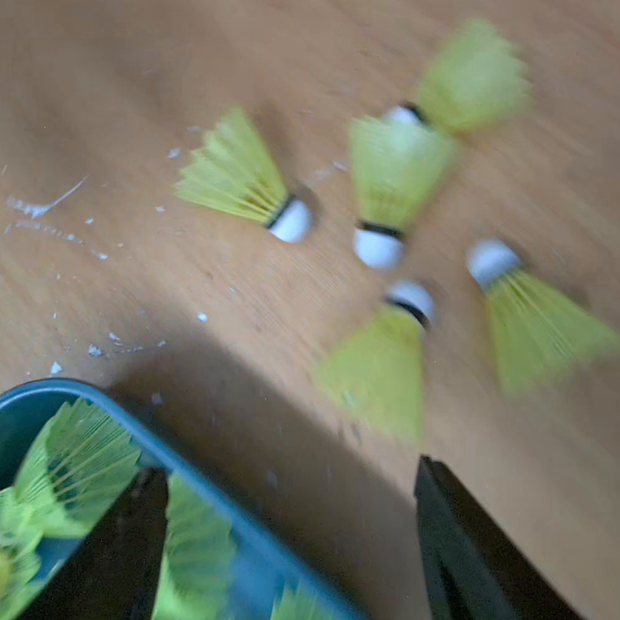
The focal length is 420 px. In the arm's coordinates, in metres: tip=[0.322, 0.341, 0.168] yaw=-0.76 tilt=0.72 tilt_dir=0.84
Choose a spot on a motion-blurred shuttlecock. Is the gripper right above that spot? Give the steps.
Motion-blurred shuttlecock: at (371, 375)
Going straight down, the gripper lands at: (282, 413)
Error right in the picture ≈ 0.051 m
Error up in the picture ≈ 0.022 m
Picture right, in the arm's axes = (cos(yaw), sin(yaw)) = (cos(-0.76), sin(-0.76)) = (0.725, -0.689)
Picture up, in the arm's axes = (-sin(yaw), cos(yaw)) = (0.689, 0.725)
Move = error right × picture right + error up × picture up = 0.051 × (0.725, -0.689) + 0.022 × (0.689, 0.725) = (0.052, -0.019) m
Target = tip + move = (0.322, 0.341) + (0.052, -0.019) = (0.374, 0.322) m
Distance to move = √(0.052² + (-0.019)²) = 0.055 m
Lined up (within 0.02 m)? 0.055 ≥ 0.02, so no
